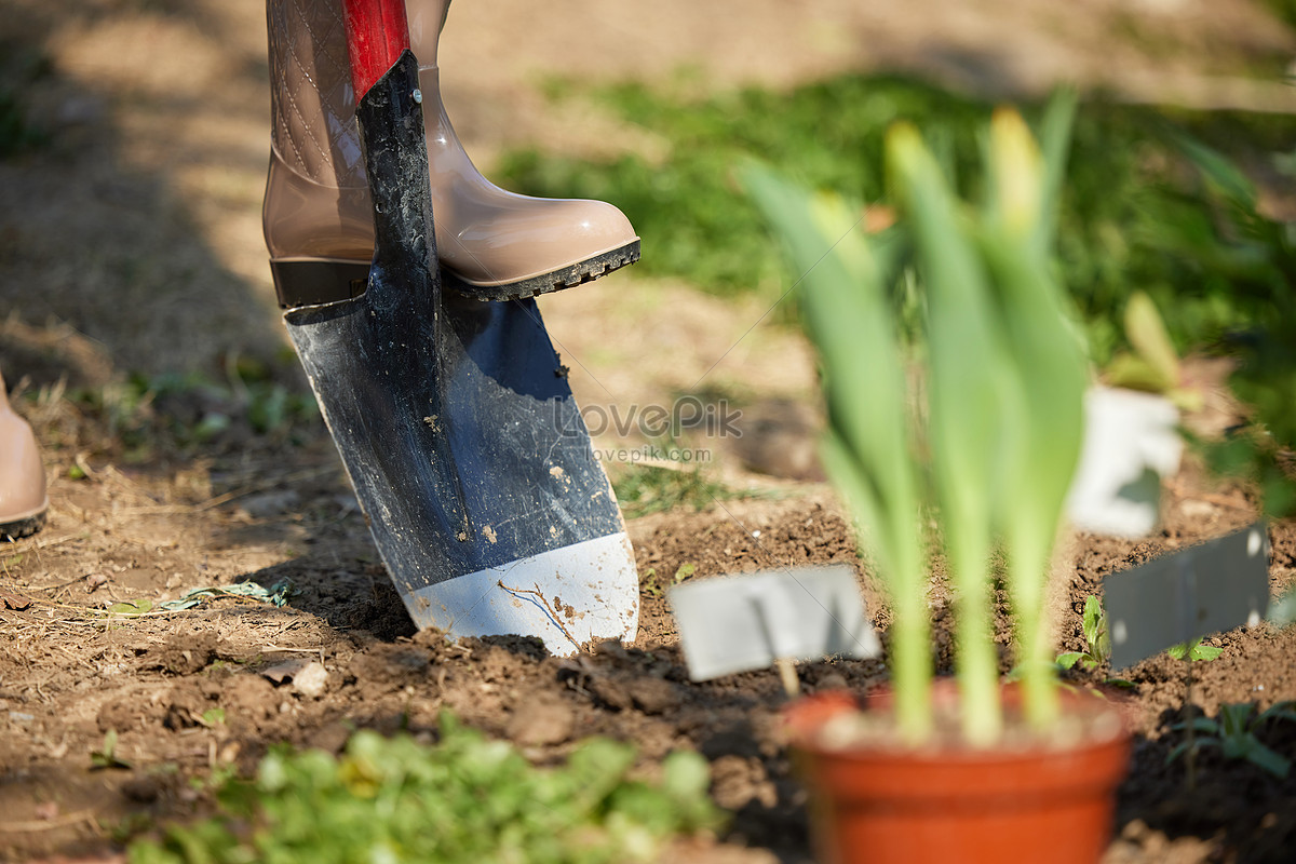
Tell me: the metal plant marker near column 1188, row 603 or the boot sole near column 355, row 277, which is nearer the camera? metal plant marker
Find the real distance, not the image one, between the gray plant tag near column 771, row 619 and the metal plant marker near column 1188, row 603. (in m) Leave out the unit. 0.241
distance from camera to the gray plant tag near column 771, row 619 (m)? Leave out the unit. 0.793
